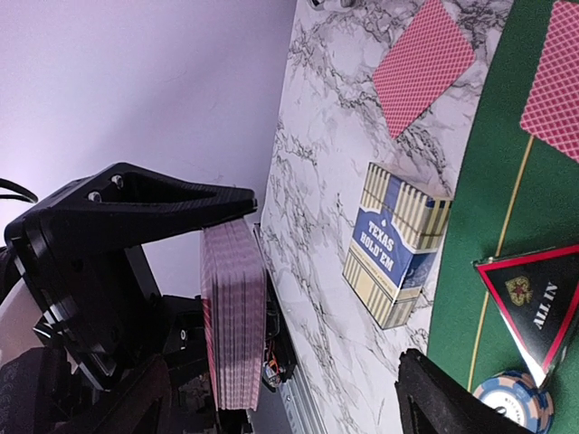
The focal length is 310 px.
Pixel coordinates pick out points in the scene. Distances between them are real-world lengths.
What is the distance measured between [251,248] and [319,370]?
279mm

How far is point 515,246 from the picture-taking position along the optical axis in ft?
0.366

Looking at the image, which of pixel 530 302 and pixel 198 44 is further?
pixel 198 44

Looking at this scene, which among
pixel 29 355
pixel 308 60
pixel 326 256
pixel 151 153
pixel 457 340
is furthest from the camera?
pixel 151 153

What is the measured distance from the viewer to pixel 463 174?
0.468 ft

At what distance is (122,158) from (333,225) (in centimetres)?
40.6

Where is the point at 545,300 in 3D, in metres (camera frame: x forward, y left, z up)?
(0.086, -0.100, -0.033)

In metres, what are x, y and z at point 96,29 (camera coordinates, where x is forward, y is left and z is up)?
(0.369, 0.291, 0.290)

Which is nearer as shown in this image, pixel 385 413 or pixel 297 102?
pixel 385 413

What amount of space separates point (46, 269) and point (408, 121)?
0.698ft

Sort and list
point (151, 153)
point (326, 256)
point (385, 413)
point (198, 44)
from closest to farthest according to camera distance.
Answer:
point (385, 413) < point (326, 256) < point (198, 44) < point (151, 153)

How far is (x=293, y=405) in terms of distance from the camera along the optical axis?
391mm

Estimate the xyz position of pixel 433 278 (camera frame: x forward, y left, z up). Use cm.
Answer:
(16.5, -8.8, -3.7)

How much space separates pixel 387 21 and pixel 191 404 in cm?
349.0

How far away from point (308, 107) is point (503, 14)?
0.265 meters

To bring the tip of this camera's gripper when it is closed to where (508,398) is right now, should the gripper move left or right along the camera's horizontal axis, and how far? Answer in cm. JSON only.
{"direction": "right", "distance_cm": 9.4}

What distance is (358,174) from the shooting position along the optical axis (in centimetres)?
25.1

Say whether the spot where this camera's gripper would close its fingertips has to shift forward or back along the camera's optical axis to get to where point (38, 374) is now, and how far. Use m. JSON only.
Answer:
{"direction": "back", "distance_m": 0.028}

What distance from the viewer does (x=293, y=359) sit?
0.393 metres

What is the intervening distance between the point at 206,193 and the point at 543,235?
0.143 metres

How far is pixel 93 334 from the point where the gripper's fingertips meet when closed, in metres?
0.083

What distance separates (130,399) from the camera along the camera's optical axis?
0.065 m

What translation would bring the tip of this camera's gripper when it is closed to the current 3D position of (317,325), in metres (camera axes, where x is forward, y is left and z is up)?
(0.231, -0.038, -0.070)

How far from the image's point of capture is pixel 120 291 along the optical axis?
0.136 meters

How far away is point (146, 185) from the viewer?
135mm

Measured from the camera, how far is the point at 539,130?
0.096 meters

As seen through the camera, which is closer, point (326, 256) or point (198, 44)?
point (326, 256)
